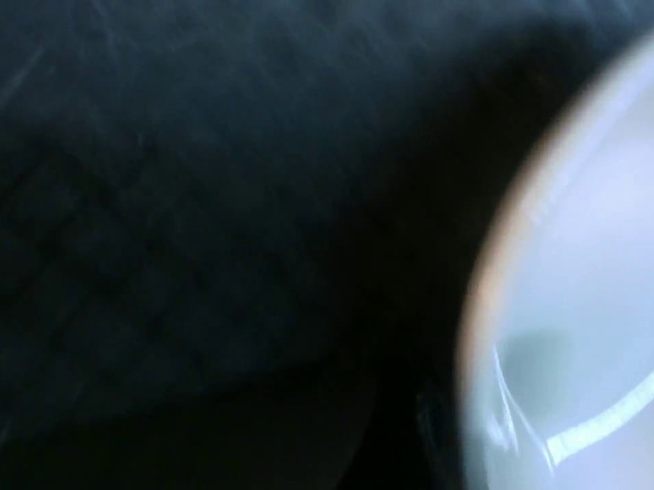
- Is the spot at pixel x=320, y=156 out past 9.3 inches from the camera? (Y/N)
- N
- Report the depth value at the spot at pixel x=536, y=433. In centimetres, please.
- I'd estimate 14.8 centimetres.
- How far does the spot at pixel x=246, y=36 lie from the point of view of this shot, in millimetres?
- Estimated at 102 millimetres.
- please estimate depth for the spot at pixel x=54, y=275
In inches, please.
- 3.7 inches or so.
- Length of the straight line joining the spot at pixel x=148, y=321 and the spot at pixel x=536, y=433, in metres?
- Somewhere around 0.098 metres.
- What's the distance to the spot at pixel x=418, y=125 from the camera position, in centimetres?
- The spot at pixel x=418, y=125 sits about 12.2 centimetres away.
